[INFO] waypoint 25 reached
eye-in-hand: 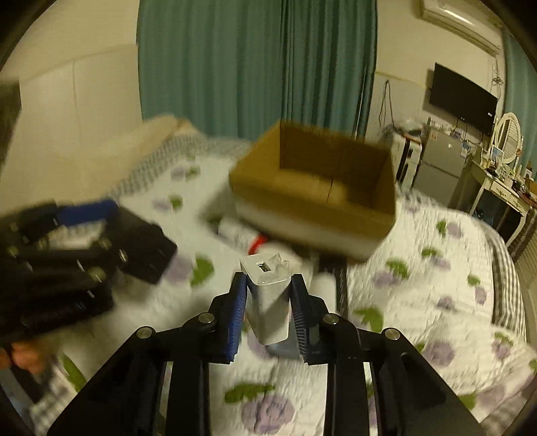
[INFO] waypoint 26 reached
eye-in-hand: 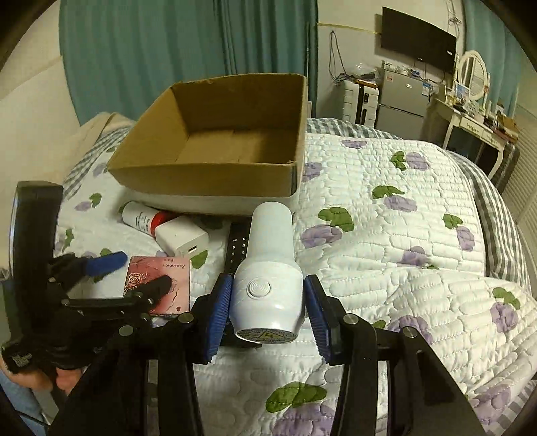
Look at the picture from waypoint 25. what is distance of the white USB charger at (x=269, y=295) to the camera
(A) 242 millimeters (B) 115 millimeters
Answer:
B
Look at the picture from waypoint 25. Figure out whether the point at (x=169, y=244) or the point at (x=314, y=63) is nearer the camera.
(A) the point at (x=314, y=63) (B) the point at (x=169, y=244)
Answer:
B
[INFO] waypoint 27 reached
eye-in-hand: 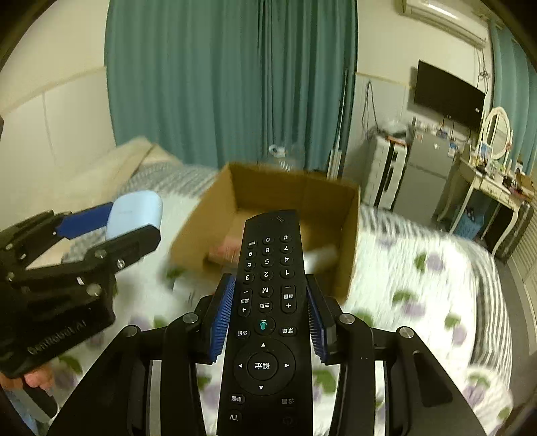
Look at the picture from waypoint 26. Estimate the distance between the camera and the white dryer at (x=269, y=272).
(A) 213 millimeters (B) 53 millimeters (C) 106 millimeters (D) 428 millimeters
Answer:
C
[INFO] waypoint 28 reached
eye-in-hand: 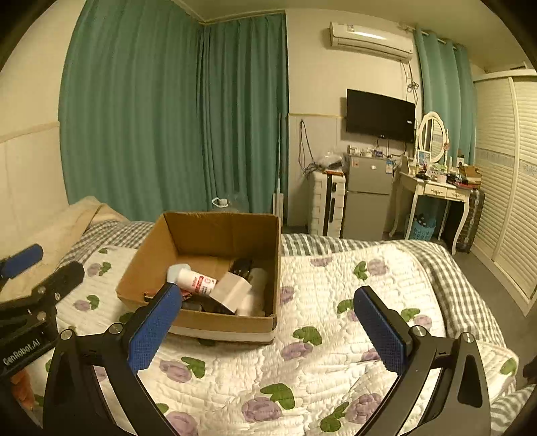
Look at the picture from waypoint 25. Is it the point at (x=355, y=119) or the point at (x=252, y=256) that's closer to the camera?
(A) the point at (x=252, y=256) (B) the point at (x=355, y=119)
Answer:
A
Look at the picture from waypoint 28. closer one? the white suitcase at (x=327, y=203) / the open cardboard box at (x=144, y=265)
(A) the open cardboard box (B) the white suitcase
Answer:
A
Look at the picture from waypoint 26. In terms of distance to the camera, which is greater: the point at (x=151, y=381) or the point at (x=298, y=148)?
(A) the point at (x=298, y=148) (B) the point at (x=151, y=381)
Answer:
A
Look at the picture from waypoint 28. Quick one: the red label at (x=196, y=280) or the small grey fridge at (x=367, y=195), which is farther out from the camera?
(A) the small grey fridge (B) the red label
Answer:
A
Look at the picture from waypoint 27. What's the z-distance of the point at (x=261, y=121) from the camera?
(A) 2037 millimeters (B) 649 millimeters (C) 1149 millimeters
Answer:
A
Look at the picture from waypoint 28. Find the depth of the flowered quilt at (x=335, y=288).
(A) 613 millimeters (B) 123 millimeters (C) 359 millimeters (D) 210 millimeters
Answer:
C
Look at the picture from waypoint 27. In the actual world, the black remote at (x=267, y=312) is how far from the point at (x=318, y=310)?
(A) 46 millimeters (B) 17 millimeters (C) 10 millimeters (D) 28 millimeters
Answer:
D
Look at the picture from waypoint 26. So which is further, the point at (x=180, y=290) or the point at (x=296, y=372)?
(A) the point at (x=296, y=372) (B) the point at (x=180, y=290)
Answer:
B
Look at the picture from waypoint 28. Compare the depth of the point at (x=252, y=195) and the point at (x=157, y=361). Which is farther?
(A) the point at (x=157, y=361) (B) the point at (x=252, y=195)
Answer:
B
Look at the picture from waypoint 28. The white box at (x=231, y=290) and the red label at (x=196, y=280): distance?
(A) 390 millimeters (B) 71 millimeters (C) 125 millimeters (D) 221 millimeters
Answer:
B
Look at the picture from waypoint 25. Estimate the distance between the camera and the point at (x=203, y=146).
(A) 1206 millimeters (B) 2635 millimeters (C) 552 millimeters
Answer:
C
